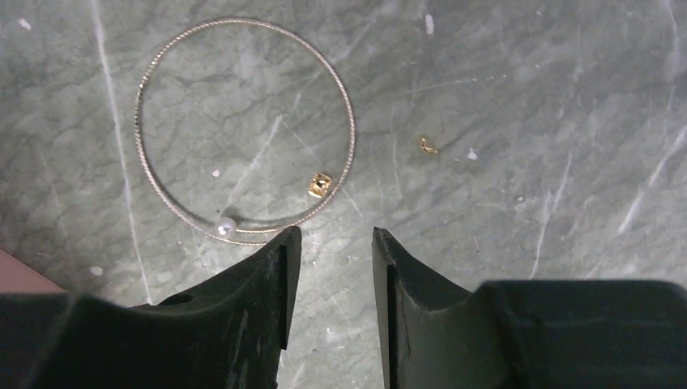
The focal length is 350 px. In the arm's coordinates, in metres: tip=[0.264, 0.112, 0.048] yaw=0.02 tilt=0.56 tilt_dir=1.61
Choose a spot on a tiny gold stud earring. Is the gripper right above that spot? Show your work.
Tiny gold stud earring: pixel (321, 182)
Going straight down, the gripper lands at: (340, 202)
Gap right in the image ≈ -0.010 m
Gap up in the image ≈ 0.012 m
Image right, in the arm's axes = (cos(yaw), sin(yaw)) = (cos(0.02), sin(0.02)) = (1.000, 0.020)
Image up, in the arm's axes = (-sin(yaw), cos(yaw)) = (-0.020, 1.000)
Move = gap right × image right + gap up × image up = -0.010 × (1.000, 0.020) + 0.012 × (-0.020, 1.000) = (-0.010, 0.012) m
New position = tip + move = (0.264, 0.112) + (-0.010, 0.012) = (0.254, 0.124) m
Length of the move = √((-0.010)² + 0.012²) = 0.016 m
Lined up (within 0.02 m)? 0.016 < 0.02, so yes
